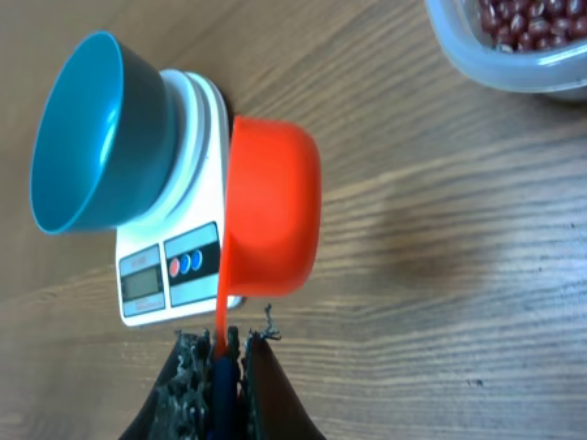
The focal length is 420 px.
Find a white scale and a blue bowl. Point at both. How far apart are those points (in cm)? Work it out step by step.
White scale: pixel (169, 240), depth ≈ 34.8 cm
Blue bowl: pixel (80, 177), depth ≈ 40.7 cm
Difference in the image plane ≈ 11.1 cm
Depth difference = 40.7 − 34.8 = 5.9 cm
Straight-line distance = √(difference in the image plane² + depth difference²) = √(11.1² + 5.9²) = 12.6 cm
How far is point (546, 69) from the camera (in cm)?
13.3
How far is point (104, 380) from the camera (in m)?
0.417
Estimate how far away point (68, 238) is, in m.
0.556
